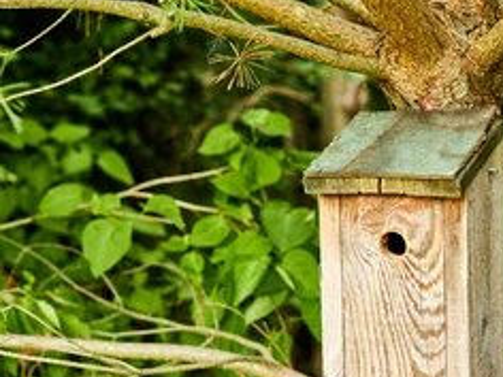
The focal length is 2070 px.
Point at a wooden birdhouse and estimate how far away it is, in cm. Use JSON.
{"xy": [416, 277], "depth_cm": 176.2}
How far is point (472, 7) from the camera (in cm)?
185.1
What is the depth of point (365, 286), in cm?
178.2
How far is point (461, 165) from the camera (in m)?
1.709
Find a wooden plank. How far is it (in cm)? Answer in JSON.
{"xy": [489, 297], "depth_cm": 183.9}
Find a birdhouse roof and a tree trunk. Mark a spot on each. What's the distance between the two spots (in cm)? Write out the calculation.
Birdhouse roof: at (408, 154), depth ≈ 174.3 cm
Tree trunk: at (467, 7), depth ≈ 185.0 cm
Gap in the image plane ≈ 13.8 cm
Depth gap = 185.0 - 174.3 = 10.7 cm
Distance = √(gap in the image plane² + depth gap²) = √(13.8² + 10.7²) = 17.5 cm
